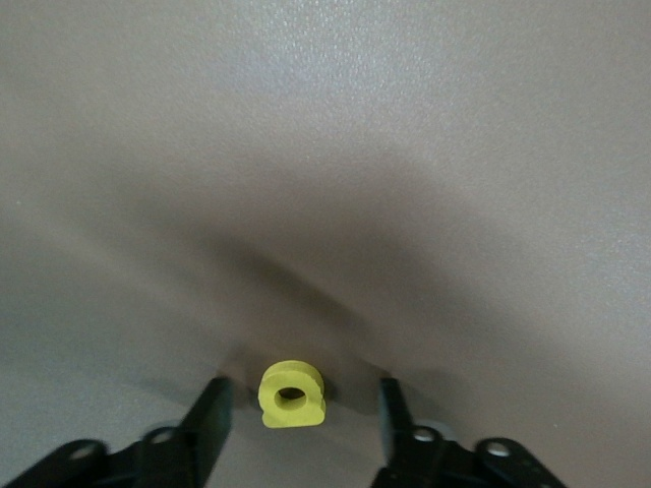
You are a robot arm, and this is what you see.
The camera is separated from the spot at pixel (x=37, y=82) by 122 millimeters.
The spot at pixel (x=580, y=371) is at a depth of 154 millimeters.
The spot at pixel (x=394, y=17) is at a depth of 118 millimeters.
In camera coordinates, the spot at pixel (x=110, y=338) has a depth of 147 millimeters.
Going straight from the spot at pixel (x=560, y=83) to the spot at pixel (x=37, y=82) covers 165 millimeters.
